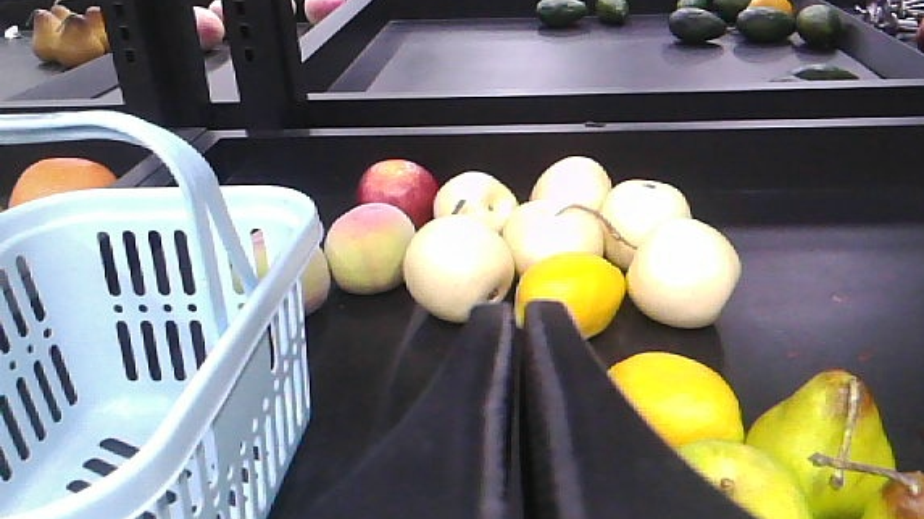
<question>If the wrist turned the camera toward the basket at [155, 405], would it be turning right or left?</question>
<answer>left</answer>
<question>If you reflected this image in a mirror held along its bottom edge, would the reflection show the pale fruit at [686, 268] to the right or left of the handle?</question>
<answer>right</answer>
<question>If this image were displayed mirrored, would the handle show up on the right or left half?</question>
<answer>right</answer>
